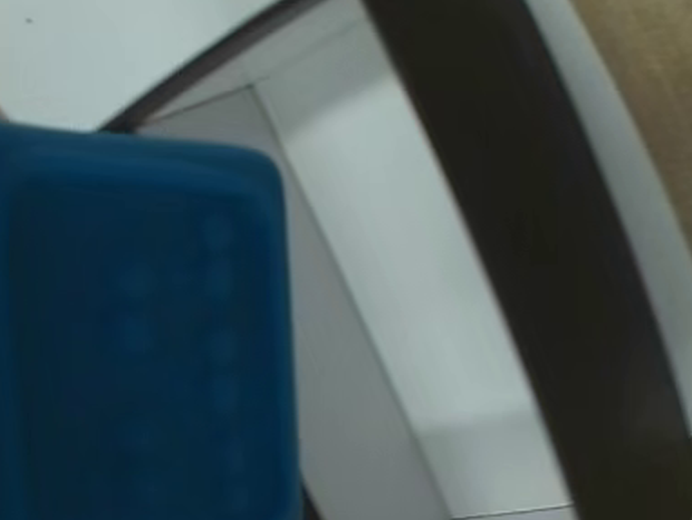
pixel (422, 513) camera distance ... 14.9 inches
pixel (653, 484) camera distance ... 11.0 inches
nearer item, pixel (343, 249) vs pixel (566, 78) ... pixel (566, 78)
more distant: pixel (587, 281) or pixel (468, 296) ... pixel (468, 296)
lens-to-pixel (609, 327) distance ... 10.9 inches
